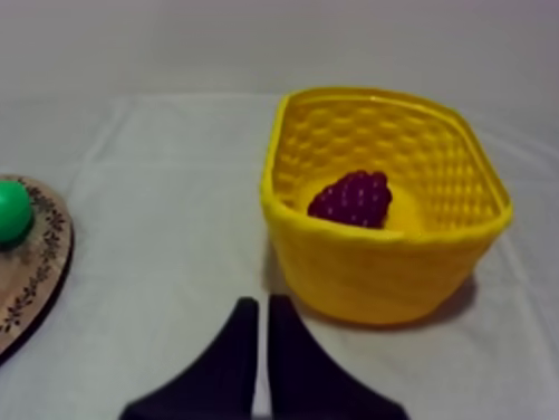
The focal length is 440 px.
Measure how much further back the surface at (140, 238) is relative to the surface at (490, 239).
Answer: 5.3 inches
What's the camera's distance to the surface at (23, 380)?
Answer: 10.8 inches
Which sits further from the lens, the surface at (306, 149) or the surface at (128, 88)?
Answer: The surface at (128, 88)
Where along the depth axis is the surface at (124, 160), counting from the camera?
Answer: 19.8 inches
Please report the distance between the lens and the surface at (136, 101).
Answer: 24.7 inches
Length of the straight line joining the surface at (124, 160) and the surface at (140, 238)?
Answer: 5.8 inches
